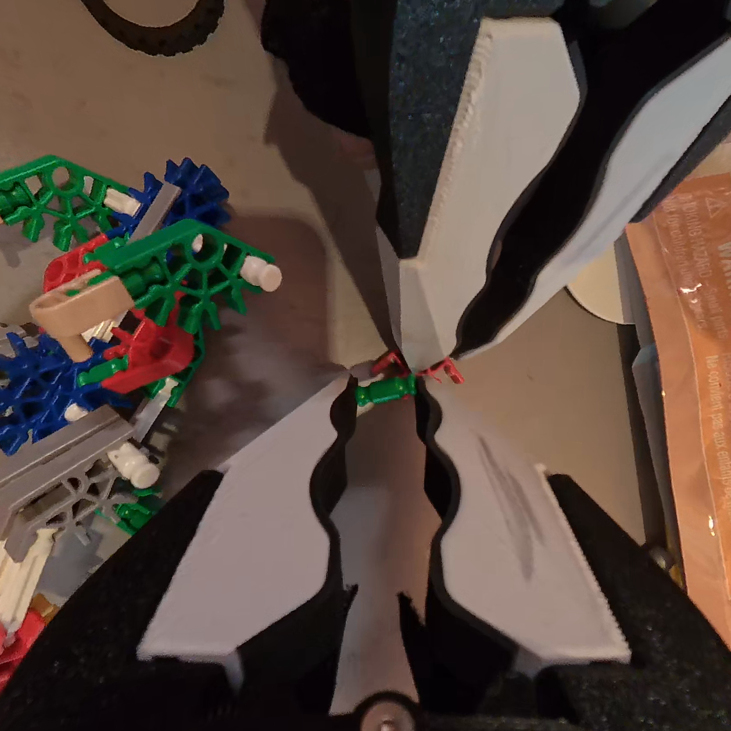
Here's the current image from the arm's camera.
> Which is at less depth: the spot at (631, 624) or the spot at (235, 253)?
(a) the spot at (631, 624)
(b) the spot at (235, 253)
a
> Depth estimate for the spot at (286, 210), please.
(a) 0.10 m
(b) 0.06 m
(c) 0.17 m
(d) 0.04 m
c
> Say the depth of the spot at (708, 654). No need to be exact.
0.06 m.
